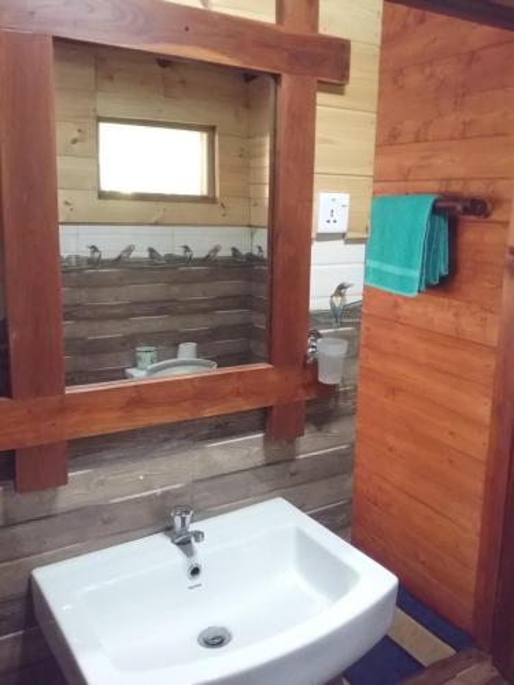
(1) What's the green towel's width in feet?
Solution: 0.8
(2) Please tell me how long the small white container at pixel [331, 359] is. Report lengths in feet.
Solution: 0.3
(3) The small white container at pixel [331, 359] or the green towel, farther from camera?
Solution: green towel
